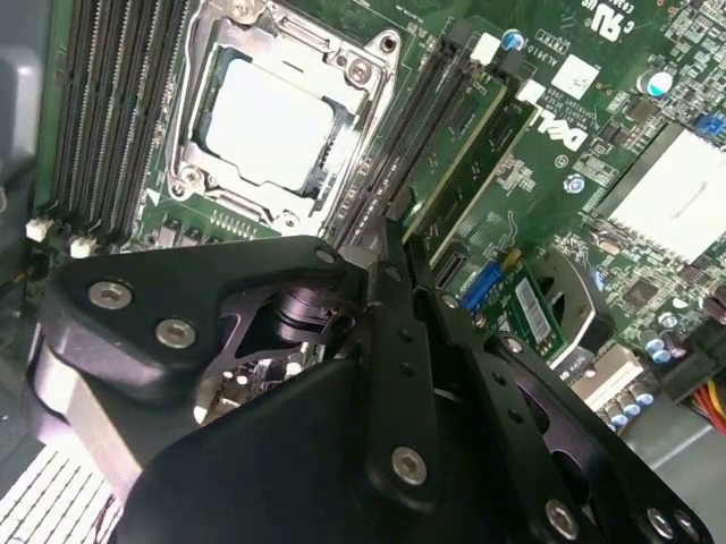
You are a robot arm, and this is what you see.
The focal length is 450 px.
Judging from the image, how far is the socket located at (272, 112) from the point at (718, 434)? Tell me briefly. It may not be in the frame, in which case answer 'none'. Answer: approx 243 millimetres
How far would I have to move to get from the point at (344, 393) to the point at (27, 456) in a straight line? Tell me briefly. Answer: roughly 194 millimetres
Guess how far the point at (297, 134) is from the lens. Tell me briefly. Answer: 177 millimetres or so.
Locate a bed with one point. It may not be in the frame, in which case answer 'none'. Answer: none
